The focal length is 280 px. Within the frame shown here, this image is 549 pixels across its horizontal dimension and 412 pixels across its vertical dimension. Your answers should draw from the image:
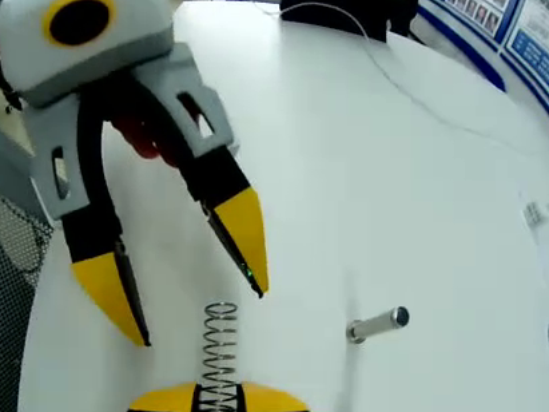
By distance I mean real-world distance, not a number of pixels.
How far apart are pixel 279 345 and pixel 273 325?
0.56 inches

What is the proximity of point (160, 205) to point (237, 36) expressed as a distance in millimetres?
341

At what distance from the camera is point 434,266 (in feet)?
0.732

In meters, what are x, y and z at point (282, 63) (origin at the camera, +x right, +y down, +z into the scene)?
(0.019, -0.200, 0.361)

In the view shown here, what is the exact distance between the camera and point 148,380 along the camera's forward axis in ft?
0.456

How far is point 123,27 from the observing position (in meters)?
0.085

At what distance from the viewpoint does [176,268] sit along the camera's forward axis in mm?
184

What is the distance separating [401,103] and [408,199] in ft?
0.596

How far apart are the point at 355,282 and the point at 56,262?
234mm

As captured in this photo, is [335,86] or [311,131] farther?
[335,86]

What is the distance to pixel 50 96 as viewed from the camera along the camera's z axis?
93mm

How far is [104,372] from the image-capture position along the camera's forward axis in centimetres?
13.5

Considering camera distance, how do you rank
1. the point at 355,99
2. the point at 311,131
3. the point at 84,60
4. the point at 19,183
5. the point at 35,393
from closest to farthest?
the point at 84,60
the point at 35,393
the point at 19,183
the point at 311,131
the point at 355,99

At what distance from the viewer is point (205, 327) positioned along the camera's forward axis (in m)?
0.166

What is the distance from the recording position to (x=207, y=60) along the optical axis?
0.343m

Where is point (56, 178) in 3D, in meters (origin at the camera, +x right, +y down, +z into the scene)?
(-0.096, -0.017, 0.099)

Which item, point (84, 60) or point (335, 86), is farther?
point (335, 86)
